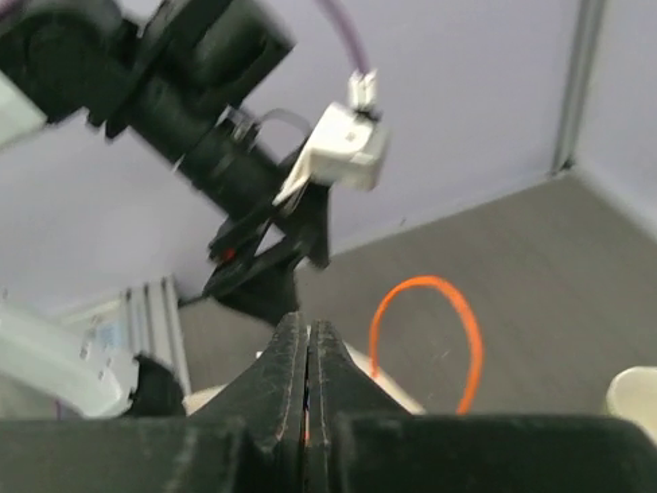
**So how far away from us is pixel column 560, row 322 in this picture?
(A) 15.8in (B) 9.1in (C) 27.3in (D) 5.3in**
(C)

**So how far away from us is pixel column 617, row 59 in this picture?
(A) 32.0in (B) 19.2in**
(A)

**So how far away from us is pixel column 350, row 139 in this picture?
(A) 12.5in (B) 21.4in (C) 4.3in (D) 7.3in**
(A)

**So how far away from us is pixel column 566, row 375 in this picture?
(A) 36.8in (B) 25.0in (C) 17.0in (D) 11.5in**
(B)

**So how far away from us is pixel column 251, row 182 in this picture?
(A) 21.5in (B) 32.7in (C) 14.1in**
(C)

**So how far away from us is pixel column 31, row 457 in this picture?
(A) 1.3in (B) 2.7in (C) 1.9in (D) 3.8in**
(A)

